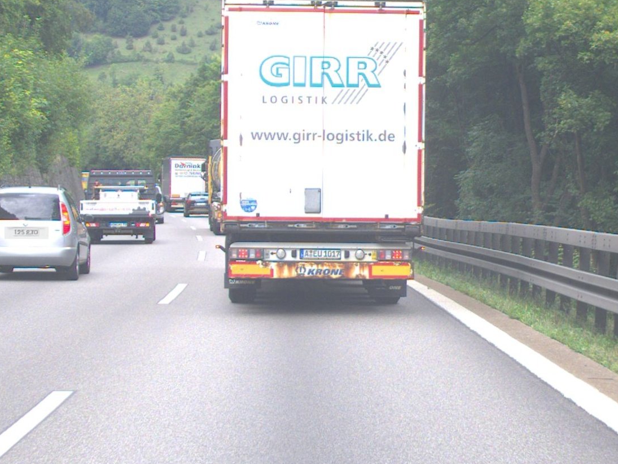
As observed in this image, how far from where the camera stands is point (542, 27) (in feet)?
174

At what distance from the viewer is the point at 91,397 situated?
14225 mm

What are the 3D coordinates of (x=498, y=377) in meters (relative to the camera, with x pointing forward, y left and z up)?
(16.19, -1.59, -1.21)

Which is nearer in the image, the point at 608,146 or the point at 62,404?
the point at 62,404

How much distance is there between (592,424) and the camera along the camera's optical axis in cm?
1288

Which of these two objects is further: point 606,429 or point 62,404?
point 62,404

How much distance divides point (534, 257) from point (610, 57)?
17634 millimetres

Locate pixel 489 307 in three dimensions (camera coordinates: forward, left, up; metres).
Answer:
(26.31, -2.46, -1.02)

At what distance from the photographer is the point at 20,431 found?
39.6 feet

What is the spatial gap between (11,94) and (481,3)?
1339cm

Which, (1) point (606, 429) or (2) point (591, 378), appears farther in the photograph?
(2) point (591, 378)

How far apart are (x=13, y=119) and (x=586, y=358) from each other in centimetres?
3541

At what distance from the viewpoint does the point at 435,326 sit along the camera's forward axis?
2232 cm

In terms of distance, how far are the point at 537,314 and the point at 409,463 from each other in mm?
13159

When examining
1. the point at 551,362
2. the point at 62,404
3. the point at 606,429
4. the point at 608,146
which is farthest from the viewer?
the point at 608,146

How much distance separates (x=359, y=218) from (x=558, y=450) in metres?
12.1

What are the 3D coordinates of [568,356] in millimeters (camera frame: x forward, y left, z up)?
(18109, -2436, -1162)

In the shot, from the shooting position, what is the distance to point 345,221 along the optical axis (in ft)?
77.2

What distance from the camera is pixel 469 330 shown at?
70.8 ft

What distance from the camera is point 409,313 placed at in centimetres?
2427

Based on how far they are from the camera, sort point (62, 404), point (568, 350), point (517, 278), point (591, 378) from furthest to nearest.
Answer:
point (517, 278) > point (568, 350) > point (591, 378) > point (62, 404)

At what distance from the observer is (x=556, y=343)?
1965 cm

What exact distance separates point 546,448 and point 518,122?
5536 centimetres
